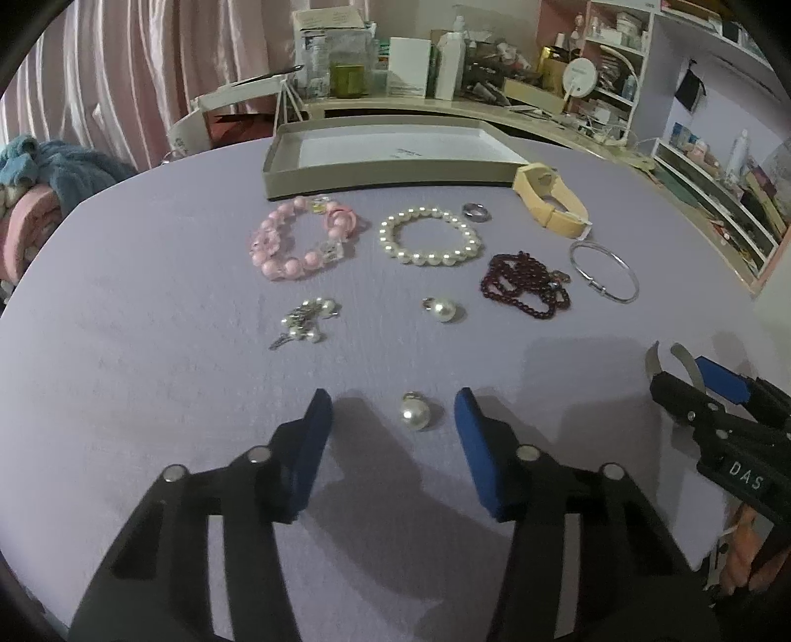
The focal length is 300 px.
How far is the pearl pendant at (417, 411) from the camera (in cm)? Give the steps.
Actual span ≈ 1.2 cm
Opposite edges: (400, 411), (430, 411)
Span in pixels = 430 − 400 = 30 px
Depth = focal length × actual span / span in pixels = 300 × 1.2 / 30 = 12.0 cm
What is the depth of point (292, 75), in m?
0.505
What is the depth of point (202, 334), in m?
0.146
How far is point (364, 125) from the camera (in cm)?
35.5
